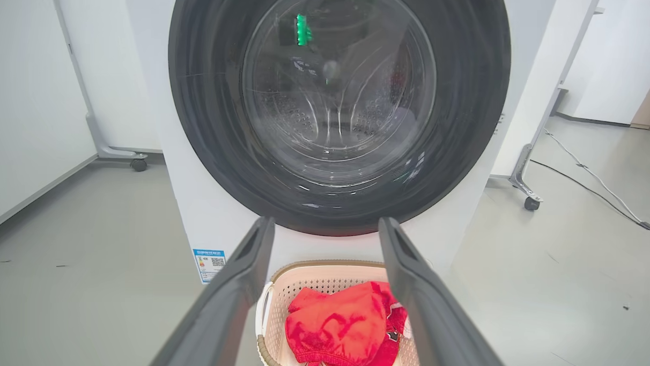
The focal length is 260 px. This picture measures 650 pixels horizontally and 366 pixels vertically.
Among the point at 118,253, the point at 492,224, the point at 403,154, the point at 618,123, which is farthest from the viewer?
the point at 618,123

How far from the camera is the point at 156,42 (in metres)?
0.376

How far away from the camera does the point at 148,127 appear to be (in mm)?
1039

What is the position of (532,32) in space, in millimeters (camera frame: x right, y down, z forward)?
(292, -213, 358)

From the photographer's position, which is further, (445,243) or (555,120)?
(555,120)

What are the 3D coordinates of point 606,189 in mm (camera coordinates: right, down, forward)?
(1485, 30, 1272)

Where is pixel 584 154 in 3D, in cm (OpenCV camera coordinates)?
(184.1, -20.5, 174.2)

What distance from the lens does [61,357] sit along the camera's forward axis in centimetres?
45.6

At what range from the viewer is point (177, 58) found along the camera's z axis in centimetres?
36.3

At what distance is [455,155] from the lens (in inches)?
15.93

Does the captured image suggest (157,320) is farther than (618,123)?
No

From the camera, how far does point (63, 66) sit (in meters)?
0.886

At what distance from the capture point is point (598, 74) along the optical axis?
96.86 inches

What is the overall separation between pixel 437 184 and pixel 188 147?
16.34 inches

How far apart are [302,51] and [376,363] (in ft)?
1.769

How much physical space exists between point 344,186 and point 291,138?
127mm

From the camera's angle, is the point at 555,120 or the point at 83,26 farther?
the point at 555,120

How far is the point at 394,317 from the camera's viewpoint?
0.490m

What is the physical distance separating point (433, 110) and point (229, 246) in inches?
17.96

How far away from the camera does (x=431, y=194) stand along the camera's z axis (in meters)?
0.430

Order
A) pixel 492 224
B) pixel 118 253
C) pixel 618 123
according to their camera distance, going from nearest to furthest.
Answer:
pixel 118 253, pixel 492 224, pixel 618 123

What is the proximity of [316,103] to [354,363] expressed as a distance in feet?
1.459

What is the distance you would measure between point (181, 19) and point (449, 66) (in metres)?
0.359
